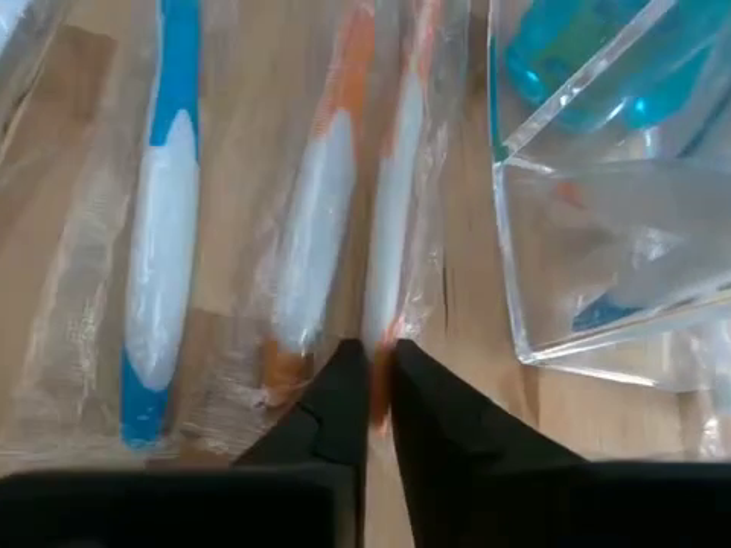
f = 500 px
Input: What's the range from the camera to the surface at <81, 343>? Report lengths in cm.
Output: 8.5 cm.
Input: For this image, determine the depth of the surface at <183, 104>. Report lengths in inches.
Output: 3.7 in.
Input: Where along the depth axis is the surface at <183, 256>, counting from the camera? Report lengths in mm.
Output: 90 mm.
